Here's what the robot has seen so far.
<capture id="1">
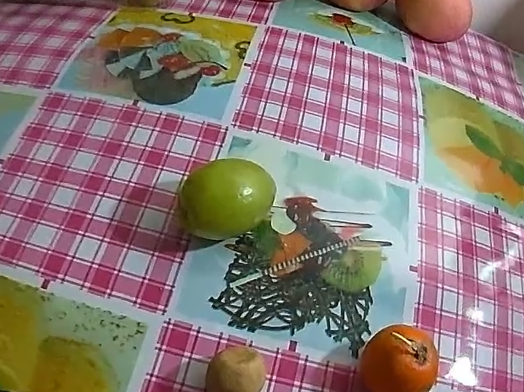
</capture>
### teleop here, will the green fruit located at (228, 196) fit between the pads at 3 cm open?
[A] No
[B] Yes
A

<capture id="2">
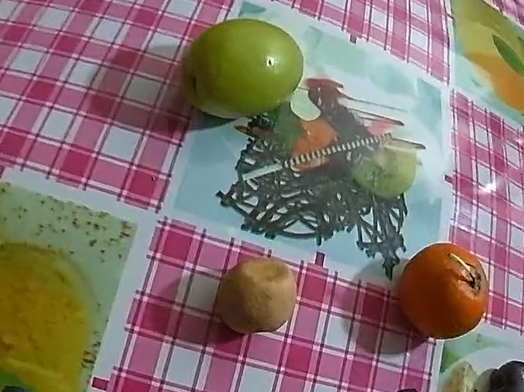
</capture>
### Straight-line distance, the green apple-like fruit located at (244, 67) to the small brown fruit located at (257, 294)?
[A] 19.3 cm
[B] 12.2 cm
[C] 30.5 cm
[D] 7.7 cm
D

